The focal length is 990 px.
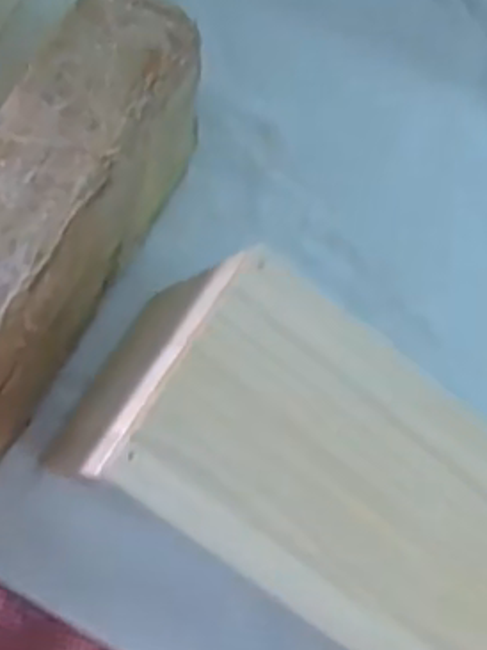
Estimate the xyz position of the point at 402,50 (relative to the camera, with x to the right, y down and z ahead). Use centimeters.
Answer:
(7.1, -12.4, 47.3)

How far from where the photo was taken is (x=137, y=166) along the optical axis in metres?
0.356

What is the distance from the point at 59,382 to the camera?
0.405 metres

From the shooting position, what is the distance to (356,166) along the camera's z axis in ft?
1.495

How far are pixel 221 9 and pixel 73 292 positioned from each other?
17.7 cm

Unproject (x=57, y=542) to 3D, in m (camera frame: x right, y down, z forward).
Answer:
(-0.076, 0.089, 0.392)

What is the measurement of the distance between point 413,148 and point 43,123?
0.631 feet

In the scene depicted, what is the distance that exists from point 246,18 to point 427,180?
11.1 centimetres

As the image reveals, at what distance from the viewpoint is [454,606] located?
329 mm

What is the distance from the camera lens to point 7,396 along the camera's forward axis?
34.9cm

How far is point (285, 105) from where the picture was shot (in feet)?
1.507

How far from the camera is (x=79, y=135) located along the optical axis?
330 millimetres

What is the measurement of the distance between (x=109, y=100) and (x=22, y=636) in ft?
1.019

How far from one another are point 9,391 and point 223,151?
15.8 cm

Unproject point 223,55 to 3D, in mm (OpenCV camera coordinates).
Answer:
(-10, -121, 462)

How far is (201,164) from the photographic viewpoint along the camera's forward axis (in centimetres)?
44.2

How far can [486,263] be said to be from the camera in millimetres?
444

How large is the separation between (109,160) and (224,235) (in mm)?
111
